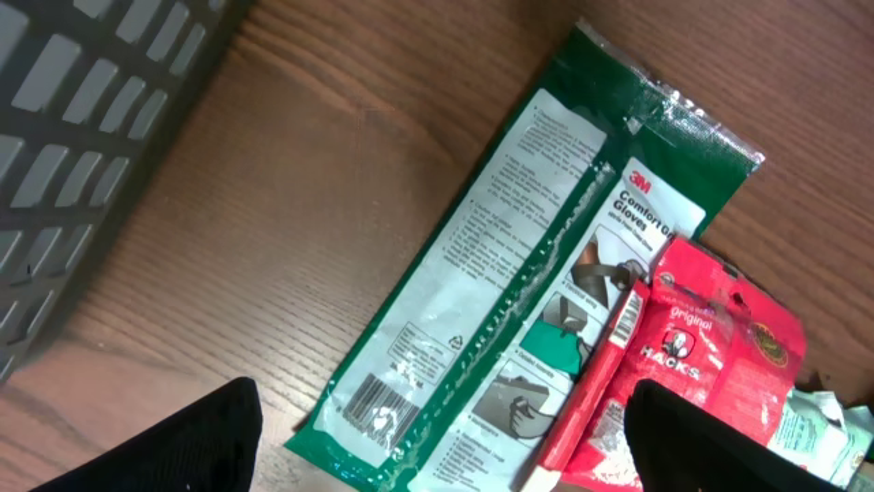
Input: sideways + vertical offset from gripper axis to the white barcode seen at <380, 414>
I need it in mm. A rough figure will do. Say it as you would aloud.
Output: Thirty-four millimetres left, one hundred thirty millimetres down
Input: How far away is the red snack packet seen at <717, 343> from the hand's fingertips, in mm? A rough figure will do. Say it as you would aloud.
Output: Two hundred twenty millimetres
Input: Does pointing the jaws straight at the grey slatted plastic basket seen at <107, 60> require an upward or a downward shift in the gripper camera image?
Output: Up
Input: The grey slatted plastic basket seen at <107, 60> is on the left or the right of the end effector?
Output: Left
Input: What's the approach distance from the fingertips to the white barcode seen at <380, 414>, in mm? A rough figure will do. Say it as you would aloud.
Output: One hundred eighteen millimetres
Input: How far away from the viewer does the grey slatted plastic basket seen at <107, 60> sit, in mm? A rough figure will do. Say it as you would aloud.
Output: One hundred sixty millimetres
